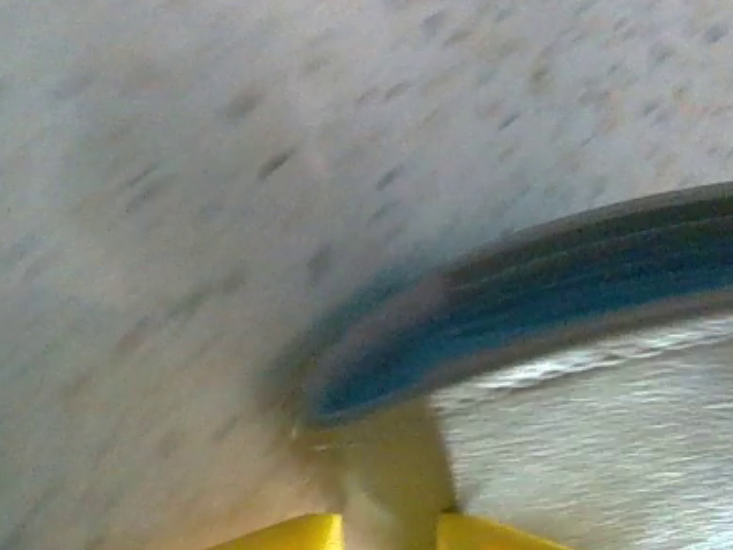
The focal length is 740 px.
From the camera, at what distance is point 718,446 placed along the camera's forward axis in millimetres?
78

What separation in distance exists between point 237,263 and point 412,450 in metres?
0.030

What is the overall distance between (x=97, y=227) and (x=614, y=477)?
0.063m

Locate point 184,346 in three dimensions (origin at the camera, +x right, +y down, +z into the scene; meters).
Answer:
(-0.021, 0.008, 0.085)

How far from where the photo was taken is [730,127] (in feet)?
0.505

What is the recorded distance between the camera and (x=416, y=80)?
9.8 centimetres

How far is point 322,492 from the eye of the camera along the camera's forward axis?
10.2 cm

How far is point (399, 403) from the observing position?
0.267 feet

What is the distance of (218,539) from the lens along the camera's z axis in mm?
92

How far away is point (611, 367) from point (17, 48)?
65mm

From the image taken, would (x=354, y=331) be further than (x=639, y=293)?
Yes

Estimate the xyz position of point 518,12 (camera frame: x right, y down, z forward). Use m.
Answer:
(0.022, -0.039, 0.108)

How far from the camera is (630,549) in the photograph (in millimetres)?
92

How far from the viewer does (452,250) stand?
10.9cm

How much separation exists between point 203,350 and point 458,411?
1.19 inches

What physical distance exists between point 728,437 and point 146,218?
0.066 meters

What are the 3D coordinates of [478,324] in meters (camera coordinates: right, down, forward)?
(0.013, 0.006, 0.085)

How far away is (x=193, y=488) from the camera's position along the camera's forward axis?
0.291 feet

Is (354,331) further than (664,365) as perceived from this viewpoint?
Yes

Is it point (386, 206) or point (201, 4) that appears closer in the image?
point (201, 4)
